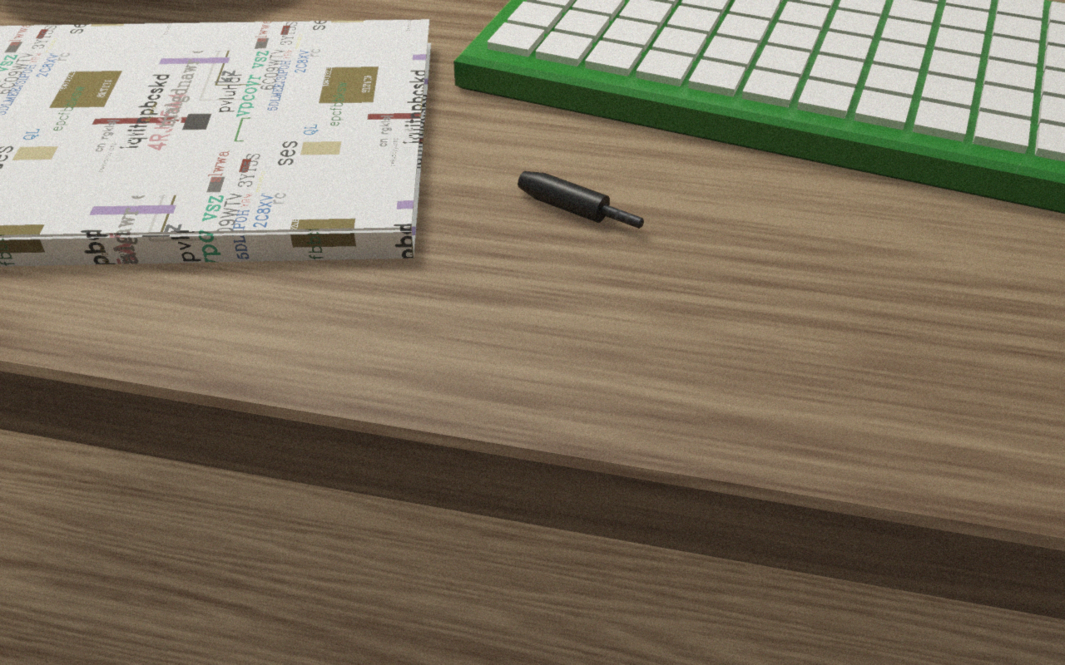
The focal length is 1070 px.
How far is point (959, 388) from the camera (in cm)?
28.3
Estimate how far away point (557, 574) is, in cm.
114.1
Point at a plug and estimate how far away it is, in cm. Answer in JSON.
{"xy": [573, 198], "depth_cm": 33.4}
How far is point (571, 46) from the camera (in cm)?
38.6
